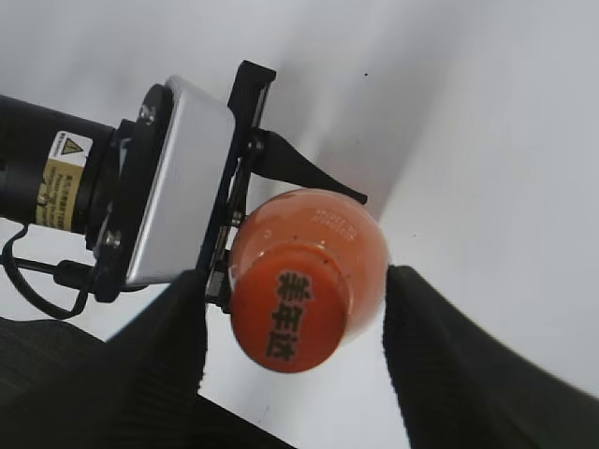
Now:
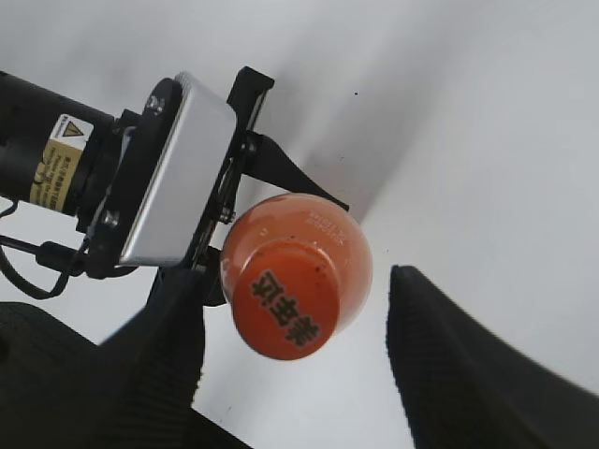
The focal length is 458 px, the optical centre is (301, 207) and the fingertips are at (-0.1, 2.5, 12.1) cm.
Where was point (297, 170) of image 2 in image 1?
[307, 164]
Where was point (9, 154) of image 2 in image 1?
[9, 178]
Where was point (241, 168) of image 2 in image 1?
[250, 168]
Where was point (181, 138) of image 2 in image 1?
[176, 147]
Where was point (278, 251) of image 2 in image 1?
[282, 253]
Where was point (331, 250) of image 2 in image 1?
[340, 247]
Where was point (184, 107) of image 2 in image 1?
[177, 113]
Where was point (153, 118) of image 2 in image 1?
[146, 128]
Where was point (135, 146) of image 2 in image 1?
[130, 159]
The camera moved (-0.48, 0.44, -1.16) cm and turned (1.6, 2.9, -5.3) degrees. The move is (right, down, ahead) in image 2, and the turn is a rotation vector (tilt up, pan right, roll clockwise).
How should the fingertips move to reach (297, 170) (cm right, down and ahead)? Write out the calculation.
Same point in image 1: (307, 164)
Lens distortion: small, but the parallax is too slight for a reliable depth
Depth ≈ 25.9 cm
Right of the camera = (x - centre x) · depth / focal length = (297 - 301) · 25.9 / 458 = -0.2 cm
Down from the camera = (y - centre y) · depth / focal length = (170 - 207) · 25.9 / 458 = -2.1 cm
From the fingertips = (right, down, depth) - fingertips = (-0.2, -2.1, 25.9) - (-0.1, 2.5, 12.1) = (-0.1, -4.6, 13.8) cm
Between the fingers? no
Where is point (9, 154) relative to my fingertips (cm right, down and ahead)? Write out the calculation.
Same point in image 1: (9, 178)
Lens distortion: small
Corrected for the turn = (9, 178) rotated by (-1.6, -2.9, 5.3) degrees = (-20, 161)
Shift in x = -20 - 9 = -29 px
Pixels from centre = -20 - 301 = -321 px
Depth = (focal length · move right - pixels from centre · move ahead) / shift = (458 · (-0.48) - (-321) · (-1.16)) / (-29) = (-219.84 - 372.36) / (-29) = -592.2 / (-29) = 20.4 cm
Right of the camera = (x - centre x) · depth / focal length = (9 - 301) · 20.4 / 458 = -13.0 cm
Down from the camera = (y - centre y) · depth / focal length = (154 - 207) · 20.4 / 458 = -2.4 cm
From the fingertips = (right, down, depth) - fingertips = (-13.0, -2.4, 20.4) - (-0.1, 2.5, 12.1) = (-12.9, -4.9, 8.3) cm
Between the fingers? no
